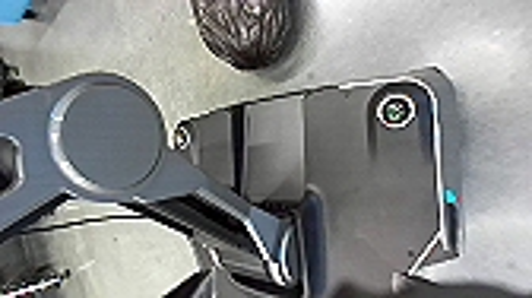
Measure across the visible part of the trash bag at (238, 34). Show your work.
Actual span ≈ 23.4 cm
Endpoints: (201, 34), (286, 34)
Span in pixels = 286 - 201 = 85 px
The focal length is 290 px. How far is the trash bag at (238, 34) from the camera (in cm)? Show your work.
Depth = focal length * actual span / span in pixels = 290 * 23.4 / 85 = 79.8 cm
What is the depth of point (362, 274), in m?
0.491
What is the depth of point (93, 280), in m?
2.052
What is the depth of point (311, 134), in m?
0.552
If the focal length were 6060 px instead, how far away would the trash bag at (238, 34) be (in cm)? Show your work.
Depth = focal length * actual span / span in pixels = 6060 * 23.4 / 85 = 1668.3 cm
